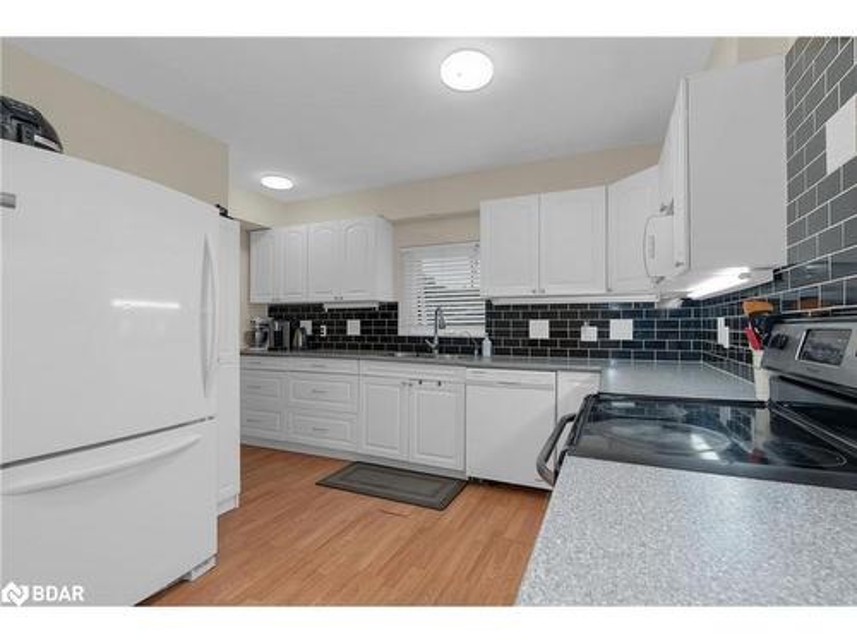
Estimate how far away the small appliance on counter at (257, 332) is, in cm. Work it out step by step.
Endpoints: (259, 316), (259, 352)
Physical size ≈ 35.8 cm
Size in pixels = 352 - 316 = 36 px
Focal length ≈ 390 px
Distance from the camera = focal length * physical size / size in pixels = 390 * 35.8 / 36 = 387.8 cm
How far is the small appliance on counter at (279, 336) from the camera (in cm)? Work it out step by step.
Endpoints: (280, 319), (280, 350)
Physical size ≈ 30.9 cm
Size in pixels = 350 - 319 = 31 px
Distance from the camera = focal length * physical size / size in pixels = 390 * 30.9 / 31 = 388.7 cm
